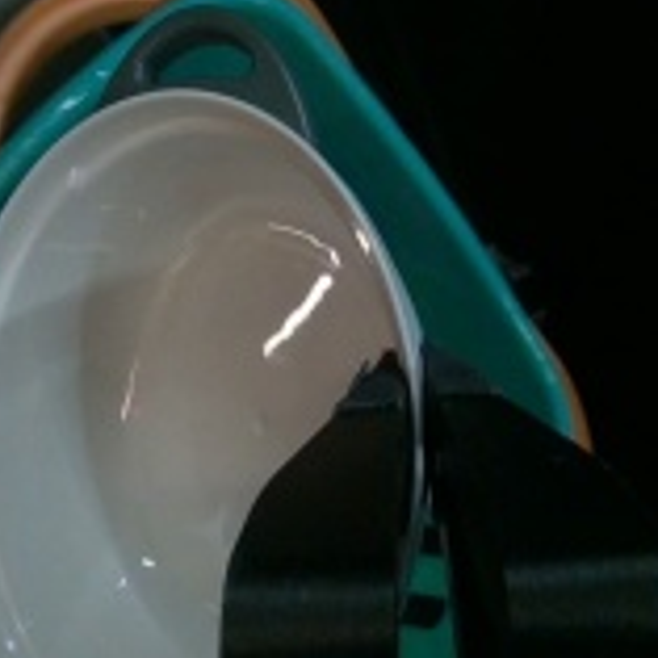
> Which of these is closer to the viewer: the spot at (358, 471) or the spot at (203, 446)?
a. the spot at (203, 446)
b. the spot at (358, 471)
b.
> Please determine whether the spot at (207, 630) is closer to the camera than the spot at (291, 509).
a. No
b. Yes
a.
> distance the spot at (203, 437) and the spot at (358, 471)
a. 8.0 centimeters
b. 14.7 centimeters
a.
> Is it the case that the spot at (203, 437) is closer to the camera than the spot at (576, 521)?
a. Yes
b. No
b.
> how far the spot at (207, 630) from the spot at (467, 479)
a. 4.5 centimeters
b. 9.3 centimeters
b.
